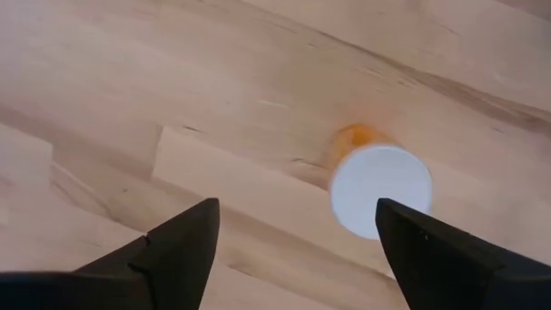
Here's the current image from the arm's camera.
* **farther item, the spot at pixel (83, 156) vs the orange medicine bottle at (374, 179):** the spot at pixel (83, 156)
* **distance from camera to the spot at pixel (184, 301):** 75 millimeters
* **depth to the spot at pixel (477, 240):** 73 millimeters
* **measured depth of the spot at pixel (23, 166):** 230 millimeters
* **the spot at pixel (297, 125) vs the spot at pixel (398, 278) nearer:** the spot at pixel (398, 278)
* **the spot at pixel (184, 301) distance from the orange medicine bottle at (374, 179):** 87 millimeters
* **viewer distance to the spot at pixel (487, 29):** 165 millimeters
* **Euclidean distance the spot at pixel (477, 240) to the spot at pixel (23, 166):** 296 millimeters
